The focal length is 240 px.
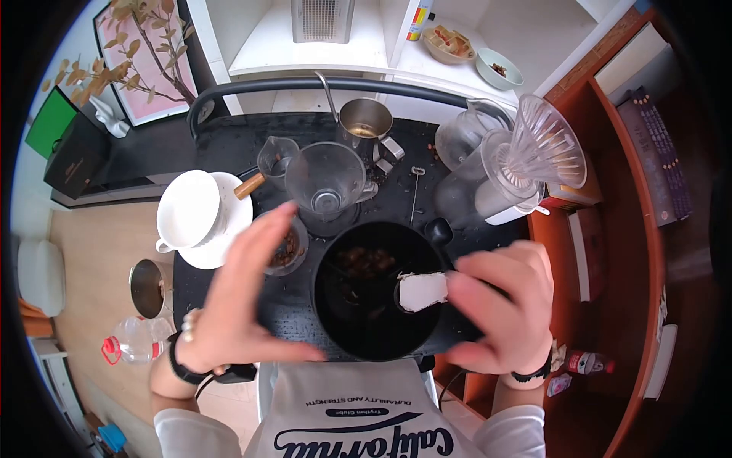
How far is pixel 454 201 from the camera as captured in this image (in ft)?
1.16

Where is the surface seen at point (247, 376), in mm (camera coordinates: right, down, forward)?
(-129, 156, 186)

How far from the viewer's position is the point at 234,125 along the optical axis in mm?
339

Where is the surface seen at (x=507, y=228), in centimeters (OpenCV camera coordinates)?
(26.6, 0.1, 40.5)

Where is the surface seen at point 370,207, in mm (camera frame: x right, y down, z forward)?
(-1, -30, 340)

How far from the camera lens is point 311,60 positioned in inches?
14.72

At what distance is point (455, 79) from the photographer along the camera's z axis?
16.76 inches

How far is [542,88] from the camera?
0.36 metres

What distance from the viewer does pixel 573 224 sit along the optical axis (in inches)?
19.73

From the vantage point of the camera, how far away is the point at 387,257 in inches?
7.60

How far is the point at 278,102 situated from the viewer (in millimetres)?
740

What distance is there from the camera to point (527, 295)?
94 millimetres
